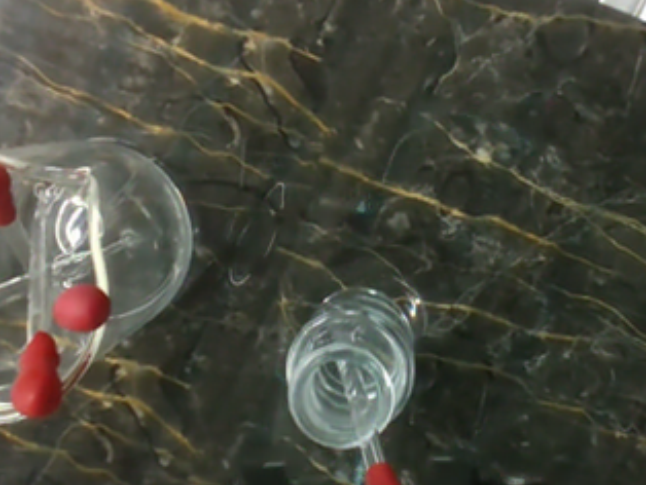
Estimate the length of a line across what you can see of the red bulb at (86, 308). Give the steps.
Actual size ≈ 1.5 cm
Edges: (54, 308), (110, 308)
Size in the image = 110 − 54 = 56 px
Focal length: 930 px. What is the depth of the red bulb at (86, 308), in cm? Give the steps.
Depth = focal length × actual size ÷ size in the image = 930 × 1.5 ÷ 56 = 24.9 cm
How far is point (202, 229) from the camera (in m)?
0.381
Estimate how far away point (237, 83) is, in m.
0.372
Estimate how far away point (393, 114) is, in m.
0.368
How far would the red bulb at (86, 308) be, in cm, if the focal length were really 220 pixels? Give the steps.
Depth = focal length × actual size ÷ size in the image = 220 × 1.5 ÷ 56 = 5.9 cm
